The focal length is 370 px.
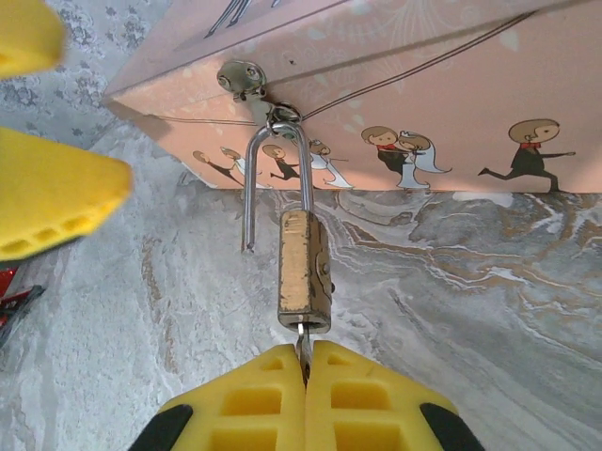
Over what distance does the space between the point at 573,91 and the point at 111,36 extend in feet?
2.063

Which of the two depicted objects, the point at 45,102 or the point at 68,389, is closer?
the point at 68,389

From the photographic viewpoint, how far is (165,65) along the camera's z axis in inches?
6.16

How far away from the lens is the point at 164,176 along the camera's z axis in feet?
1.013

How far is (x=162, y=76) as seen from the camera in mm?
151

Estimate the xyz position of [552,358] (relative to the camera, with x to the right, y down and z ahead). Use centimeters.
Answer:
(7.0, 3.7, 10.1)

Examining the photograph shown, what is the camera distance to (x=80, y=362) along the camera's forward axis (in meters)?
0.232

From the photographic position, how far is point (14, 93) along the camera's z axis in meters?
0.479

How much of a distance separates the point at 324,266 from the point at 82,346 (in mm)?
219

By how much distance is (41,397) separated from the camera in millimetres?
235

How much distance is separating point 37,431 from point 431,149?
0.882 ft

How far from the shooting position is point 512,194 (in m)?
0.132

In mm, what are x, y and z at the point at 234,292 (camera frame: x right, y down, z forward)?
(-34, 34, 187)

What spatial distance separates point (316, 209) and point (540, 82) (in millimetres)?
111

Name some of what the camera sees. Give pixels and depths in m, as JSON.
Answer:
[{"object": "key", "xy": [301, 341], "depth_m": 0.087}, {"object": "padlock", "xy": [303, 268], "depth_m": 0.089}]

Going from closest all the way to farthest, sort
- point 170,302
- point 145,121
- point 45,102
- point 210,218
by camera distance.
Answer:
point 145,121, point 170,302, point 210,218, point 45,102

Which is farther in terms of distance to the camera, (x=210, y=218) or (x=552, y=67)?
(x=210, y=218)

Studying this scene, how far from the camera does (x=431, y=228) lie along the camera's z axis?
0.144m
